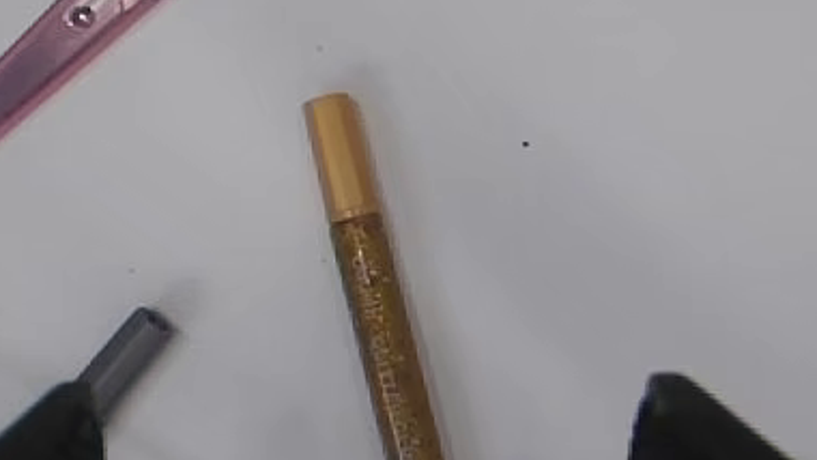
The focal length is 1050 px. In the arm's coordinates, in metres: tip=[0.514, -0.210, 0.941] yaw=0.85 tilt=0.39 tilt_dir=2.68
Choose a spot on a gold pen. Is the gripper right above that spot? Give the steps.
Gold pen: at (392, 362)
Going straight down, the gripper lands at: (411, 257)
Gap right in the image ≈ -0.004 m
Gap up in the image ≈ -0.025 m
Image right, in the arm's axes = (cos(yaw), sin(yaw)) = (cos(0.85), sin(0.85)) = (0.660, 0.751)
Image up, in the arm's axes = (-sin(yaw), cos(yaw)) = (-0.751, 0.660)
Move = gap right × image right + gap up × image up = -0.004 × (0.660, 0.751) + (-0.025) × (-0.751, 0.660) = (0.016, -0.020) m
New position = tip + move = (0.514, -0.210) + (0.016, -0.020) = (0.530, -0.230) m
Distance to move = √(0.016² + (-0.020)²) = 0.026 m
Lined up (within 0.02 m)? 0.026 ≥ 0.02, so no
